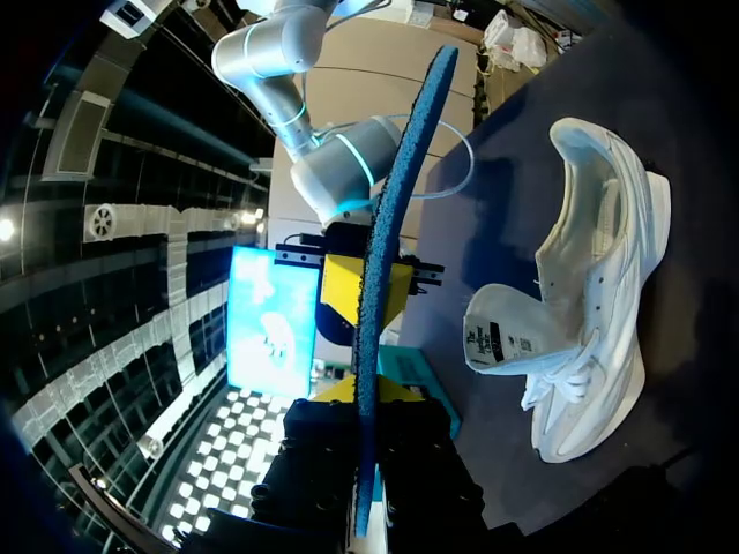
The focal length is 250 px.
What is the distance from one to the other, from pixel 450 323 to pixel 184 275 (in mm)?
5259

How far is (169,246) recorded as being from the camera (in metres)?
3.479

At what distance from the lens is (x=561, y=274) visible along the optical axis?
0.146 metres

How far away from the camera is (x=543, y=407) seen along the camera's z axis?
0.155 m

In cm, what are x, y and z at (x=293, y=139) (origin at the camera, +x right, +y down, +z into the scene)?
(-18.1, -35.2, 50.6)

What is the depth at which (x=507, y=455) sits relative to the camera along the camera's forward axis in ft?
0.760

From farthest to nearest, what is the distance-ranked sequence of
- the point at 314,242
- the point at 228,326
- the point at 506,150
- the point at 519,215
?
the point at 228,326 → the point at 506,150 → the point at 519,215 → the point at 314,242

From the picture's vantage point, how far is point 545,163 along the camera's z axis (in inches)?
9.92

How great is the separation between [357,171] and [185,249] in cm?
520.7

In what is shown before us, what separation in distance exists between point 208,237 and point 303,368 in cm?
459.6

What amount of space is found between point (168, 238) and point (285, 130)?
466.4 centimetres

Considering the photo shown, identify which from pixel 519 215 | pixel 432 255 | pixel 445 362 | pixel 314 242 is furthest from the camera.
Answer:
pixel 432 255

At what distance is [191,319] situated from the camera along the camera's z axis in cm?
428.7

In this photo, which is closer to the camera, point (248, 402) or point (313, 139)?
point (313, 139)

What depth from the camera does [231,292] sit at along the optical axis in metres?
1.483

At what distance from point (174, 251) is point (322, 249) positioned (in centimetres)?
512.1

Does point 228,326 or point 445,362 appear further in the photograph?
point 228,326

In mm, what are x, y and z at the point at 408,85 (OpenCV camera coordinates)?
(387, -1887, 1759)

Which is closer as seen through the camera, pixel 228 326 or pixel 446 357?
pixel 446 357

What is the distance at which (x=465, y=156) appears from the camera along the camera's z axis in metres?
0.551

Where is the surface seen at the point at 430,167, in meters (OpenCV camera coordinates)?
(0.567, -1.045, 2.003)

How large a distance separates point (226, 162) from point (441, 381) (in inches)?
239.52

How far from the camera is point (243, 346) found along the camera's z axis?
1.511 m
